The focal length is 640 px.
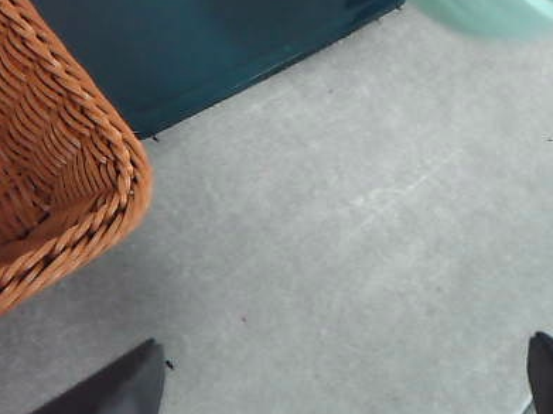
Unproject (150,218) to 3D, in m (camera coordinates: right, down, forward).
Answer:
(-0.065, 0.006, 0.343)

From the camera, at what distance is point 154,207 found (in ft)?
1.137

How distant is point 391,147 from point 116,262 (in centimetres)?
18.7

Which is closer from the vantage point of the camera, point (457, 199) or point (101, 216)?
point (101, 216)

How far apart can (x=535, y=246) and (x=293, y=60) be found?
0.675 ft

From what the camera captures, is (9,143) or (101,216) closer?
(101,216)

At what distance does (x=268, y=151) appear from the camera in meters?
0.382

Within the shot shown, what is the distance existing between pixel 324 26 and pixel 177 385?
0.248m

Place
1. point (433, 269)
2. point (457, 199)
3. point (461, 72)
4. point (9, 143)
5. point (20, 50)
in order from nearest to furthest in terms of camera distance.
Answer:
point (20, 50) → point (9, 143) → point (433, 269) → point (457, 199) → point (461, 72)

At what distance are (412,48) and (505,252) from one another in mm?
160

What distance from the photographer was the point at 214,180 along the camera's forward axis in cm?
36.4

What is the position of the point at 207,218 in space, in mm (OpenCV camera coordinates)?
(-37, 6, 353)

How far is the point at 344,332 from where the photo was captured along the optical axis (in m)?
0.355

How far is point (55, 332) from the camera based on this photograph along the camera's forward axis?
309mm

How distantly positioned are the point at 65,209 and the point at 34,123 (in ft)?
0.136

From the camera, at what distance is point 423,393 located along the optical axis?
35.7 cm

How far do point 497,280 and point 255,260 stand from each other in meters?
0.162

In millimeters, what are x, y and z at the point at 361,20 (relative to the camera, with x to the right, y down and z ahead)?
(59, -130, 441)

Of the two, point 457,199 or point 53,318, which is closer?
point 53,318

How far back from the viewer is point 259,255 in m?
0.356

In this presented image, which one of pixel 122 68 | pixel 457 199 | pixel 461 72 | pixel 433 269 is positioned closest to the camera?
pixel 122 68

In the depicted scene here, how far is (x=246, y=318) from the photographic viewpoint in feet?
1.116

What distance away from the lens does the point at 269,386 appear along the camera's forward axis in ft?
1.085
